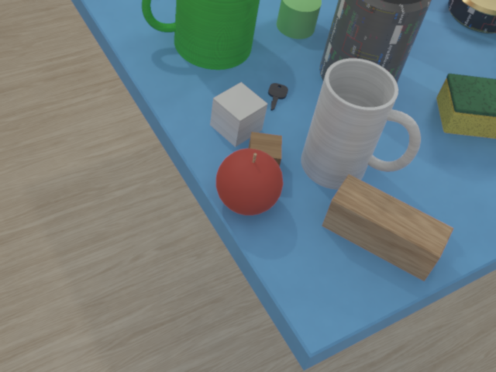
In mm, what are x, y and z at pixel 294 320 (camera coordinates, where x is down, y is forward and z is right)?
(111, 544, 38)

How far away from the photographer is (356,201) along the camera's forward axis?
57.7 cm

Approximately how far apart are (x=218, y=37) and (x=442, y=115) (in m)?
0.256

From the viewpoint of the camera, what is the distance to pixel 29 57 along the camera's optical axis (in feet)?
6.204

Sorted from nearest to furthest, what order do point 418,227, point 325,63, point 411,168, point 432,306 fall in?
point 418,227
point 411,168
point 325,63
point 432,306

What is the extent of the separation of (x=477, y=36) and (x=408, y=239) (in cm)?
38.5

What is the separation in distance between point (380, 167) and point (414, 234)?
8.8cm

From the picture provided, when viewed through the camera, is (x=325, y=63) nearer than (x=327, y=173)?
No

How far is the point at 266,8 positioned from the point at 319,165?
27.3 centimetres

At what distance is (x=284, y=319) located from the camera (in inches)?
21.58

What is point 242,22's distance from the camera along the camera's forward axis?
682 millimetres

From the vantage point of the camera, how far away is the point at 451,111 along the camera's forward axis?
0.688 meters

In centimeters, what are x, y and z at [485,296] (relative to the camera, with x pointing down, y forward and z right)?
(26.7, 158.6, 57.4)

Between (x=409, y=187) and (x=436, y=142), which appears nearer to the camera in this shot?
(x=409, y=187)

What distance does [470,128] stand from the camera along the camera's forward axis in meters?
0.697

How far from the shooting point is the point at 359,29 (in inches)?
25.40

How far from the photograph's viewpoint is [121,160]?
1701 mm
